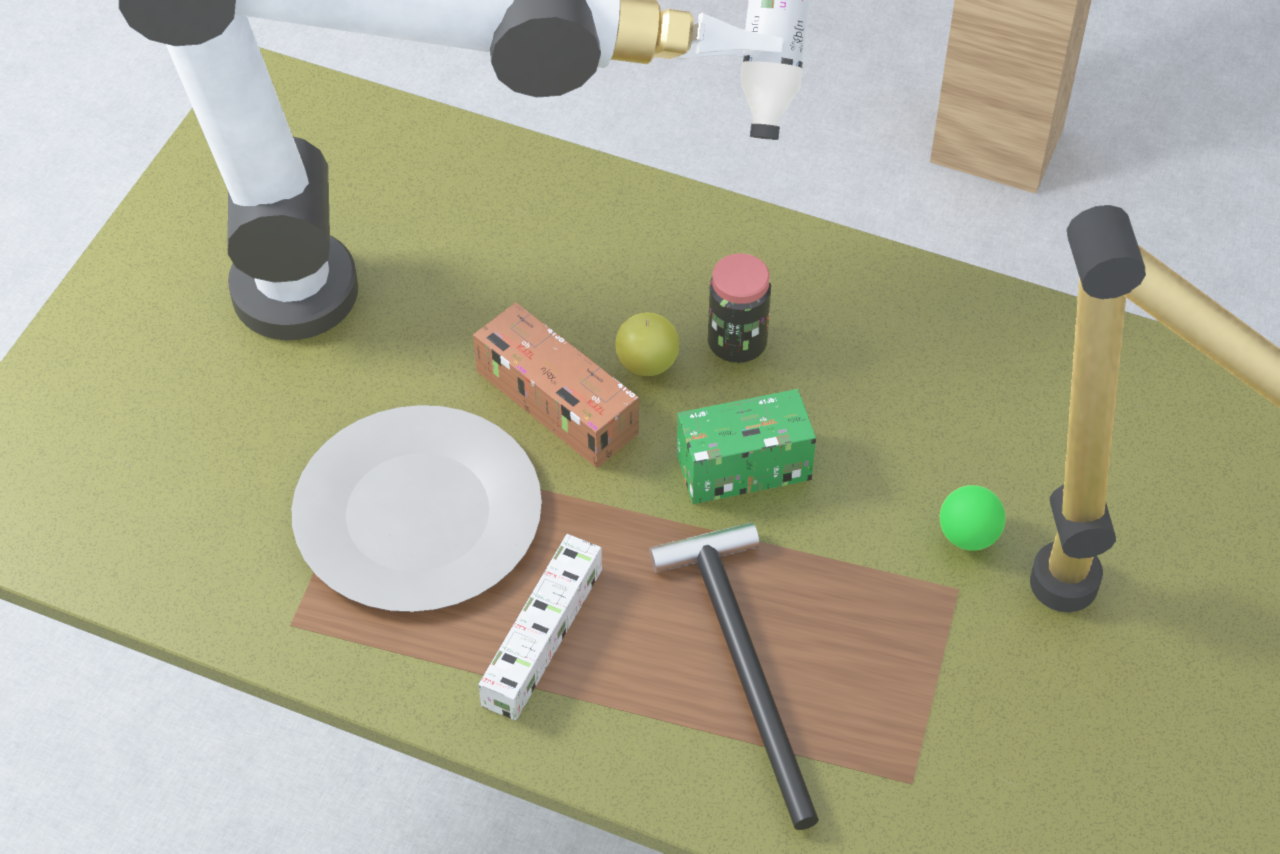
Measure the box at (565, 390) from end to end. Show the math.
Real size ≈ 19.9 cm
Opposite edges: (485, 326), (628, 441)
Size in the image = sqrt((628 - 485)^2 + (441 - 326)^2) = 184 px
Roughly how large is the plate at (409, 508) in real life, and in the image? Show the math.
Real size ≈ 25.7 cm
Opposite edges: (292, 508), (540, 508)
Size in the image = 540 - 292 = 248 px
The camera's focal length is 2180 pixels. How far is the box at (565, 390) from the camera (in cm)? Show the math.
Depth = focal length * real size / size in the image = 2180 * 19.9 / 184 = 235.8 cm
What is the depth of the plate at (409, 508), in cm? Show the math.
Depth = focal length * real size / size in the image = 2180 * 25.7 / 248 = 225.9 cm
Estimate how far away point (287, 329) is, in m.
2.394
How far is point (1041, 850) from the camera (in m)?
2.046
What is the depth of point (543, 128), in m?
3.786
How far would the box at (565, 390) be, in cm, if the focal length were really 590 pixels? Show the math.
Depth = focal length * real size / size in the image = 590 * 19.9 / 184 = 63.8 cm
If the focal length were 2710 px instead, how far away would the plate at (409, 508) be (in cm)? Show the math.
Depth = focal length * real size / size in the image = 2710 * 25.7 / 248 = 280.8 cm
